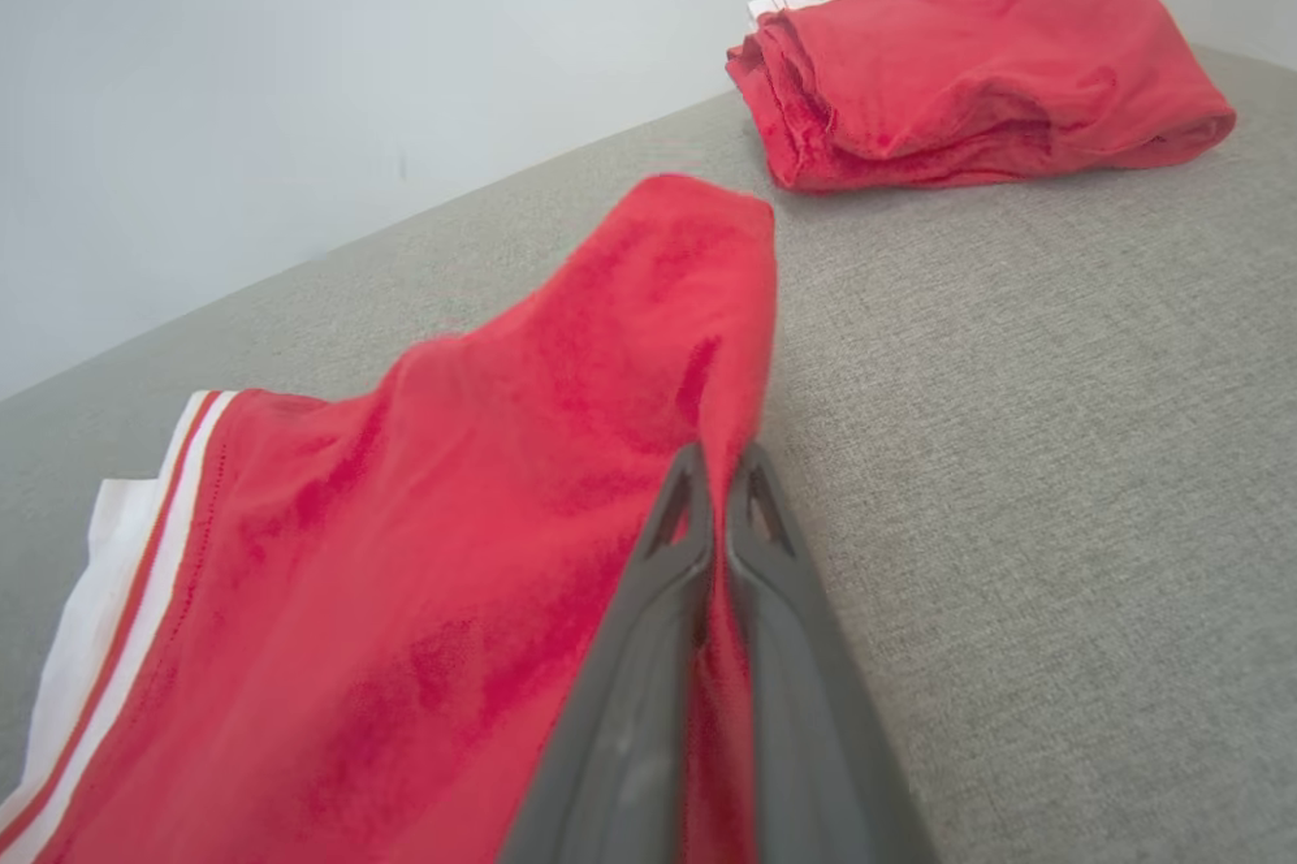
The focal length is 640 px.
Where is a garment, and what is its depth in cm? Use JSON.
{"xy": [1011, 72], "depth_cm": 21.2}
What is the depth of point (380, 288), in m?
0.315
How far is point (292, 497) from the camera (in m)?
0.168
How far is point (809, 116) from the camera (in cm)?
23.7
